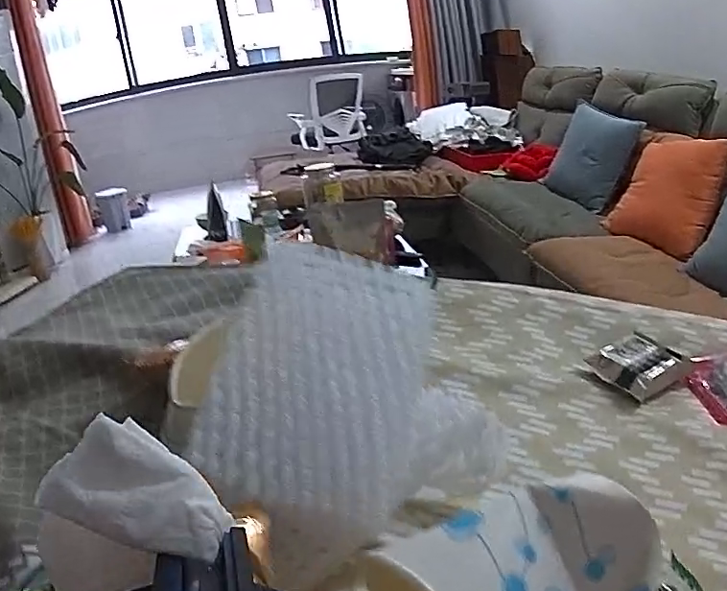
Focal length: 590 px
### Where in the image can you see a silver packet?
(639, 360)

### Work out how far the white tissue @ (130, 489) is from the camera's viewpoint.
0.104m

